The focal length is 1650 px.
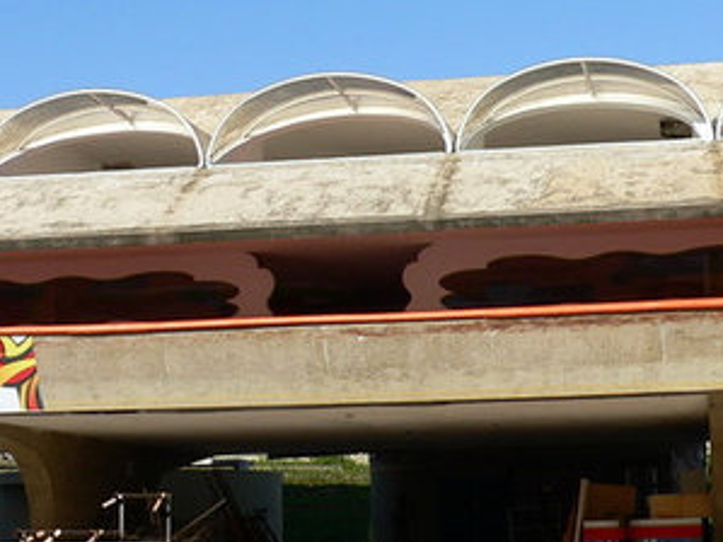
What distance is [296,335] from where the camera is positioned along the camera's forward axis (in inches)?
981

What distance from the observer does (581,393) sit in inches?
966

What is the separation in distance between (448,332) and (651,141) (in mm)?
5162

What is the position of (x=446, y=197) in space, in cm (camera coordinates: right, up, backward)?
(127, 111, -2473)

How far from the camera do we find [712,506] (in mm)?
25632

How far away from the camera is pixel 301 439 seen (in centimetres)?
3340

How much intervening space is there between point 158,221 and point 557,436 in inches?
460

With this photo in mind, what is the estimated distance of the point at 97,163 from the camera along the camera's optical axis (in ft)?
101

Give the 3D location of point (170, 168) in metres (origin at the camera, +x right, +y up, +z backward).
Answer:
(-3.34, 1.80, -28.76)

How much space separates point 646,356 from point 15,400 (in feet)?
32.0

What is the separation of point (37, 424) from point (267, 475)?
40.5 ft

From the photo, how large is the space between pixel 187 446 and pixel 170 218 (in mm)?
10643

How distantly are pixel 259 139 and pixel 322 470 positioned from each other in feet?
74.6

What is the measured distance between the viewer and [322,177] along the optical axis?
2615 centimetres

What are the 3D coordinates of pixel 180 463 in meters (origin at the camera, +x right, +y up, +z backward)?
(-4.14, -4.38, -37.94)

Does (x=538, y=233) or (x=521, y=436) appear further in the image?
(x=521, y=436)

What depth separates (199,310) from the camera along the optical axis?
2979 centimetres

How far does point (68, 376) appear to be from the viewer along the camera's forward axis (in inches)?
1008

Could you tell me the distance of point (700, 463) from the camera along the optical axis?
41720 mm

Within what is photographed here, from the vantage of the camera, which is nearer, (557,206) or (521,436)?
(557,206)
